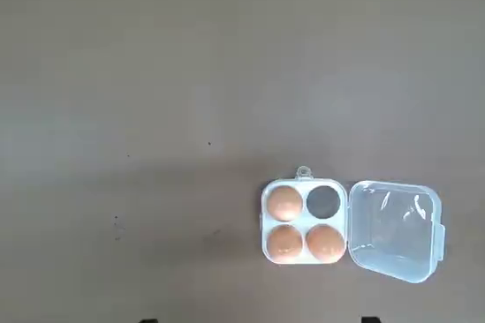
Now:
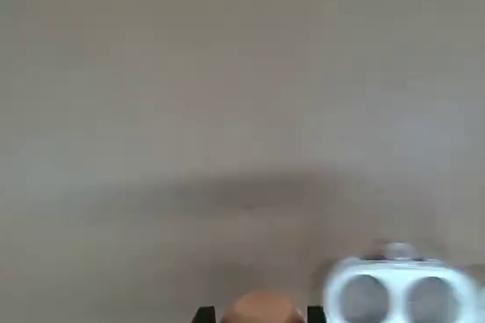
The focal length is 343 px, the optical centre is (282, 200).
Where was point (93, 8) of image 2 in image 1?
[96, 10]
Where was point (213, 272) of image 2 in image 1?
[189, 192]
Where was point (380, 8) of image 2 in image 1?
[291, 20]
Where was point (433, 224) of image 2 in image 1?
[326, 156]
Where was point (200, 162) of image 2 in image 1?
[178, 119]
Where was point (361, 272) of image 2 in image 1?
[282, 184]
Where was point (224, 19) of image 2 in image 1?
[191, 23]
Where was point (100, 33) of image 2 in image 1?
[102, 28]
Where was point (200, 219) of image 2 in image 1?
[179, 157]
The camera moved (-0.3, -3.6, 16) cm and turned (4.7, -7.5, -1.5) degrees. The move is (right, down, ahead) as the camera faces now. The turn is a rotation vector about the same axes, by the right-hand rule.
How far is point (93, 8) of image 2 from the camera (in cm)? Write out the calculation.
Same point in image 1: (96, 10)
Lens distortion: small
With the camera's turn undone = (96, 10) rotated by (-4.7, 7.5, 1.5) degrees = (161, 51)
Shift in x = 161 - 93 = 68 px
Pixels from centre = 161 - 282 = -121 px
Depth = (focal length · move right - pixels from centre · move ahead) / shift = (343 · (-0.3) - (-121) · 16) / 68 = (-102.9 - (-1936)) / 68 = 1833.1 / 68 = 27.0 cm
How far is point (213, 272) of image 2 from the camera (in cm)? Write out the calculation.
Same point in image 1: (189, 192)
Lens distortion: small
With the camera's turn undone = (189, 192) rotated by (-4.7, 7.5, 1.5) degrees = (236, 218)
Shift in y = 218 - 272 = -54 px
Pixels from centre = 218 - 200 = 18 px
Depth = (focal length · move down - pixels from centre · move ahead) / shift = (343 · (-3.6) - 18 · 16) / (-54) = (-1234.8 - 288) / (-54) = -1522.8 / (-54) = 28.2 cm
